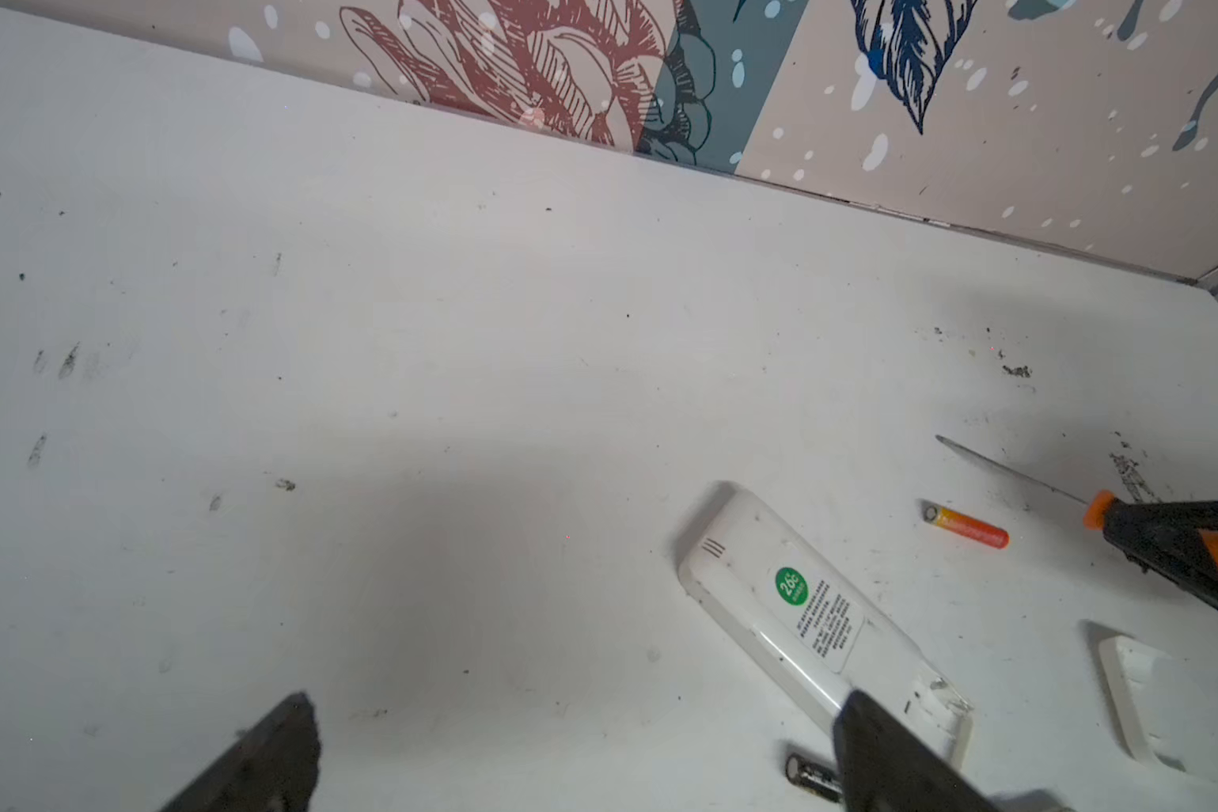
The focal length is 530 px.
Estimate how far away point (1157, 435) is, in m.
0.382
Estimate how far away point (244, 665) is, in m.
0.177
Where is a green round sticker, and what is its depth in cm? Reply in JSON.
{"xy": [790, 582], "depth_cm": 22.5}
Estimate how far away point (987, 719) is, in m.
0.236
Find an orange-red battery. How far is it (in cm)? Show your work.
Position in the image: (948, 519)
Opposite edges: (923, 510), (1008, 542)
Size in the image = √((1008 - 923)² + (542 - 510)²) = 91 px
True size ≈ 4.6 cm
Distance = focal length · true size / size in the image = 530 · 4.6 / 91 = 26.8 cm
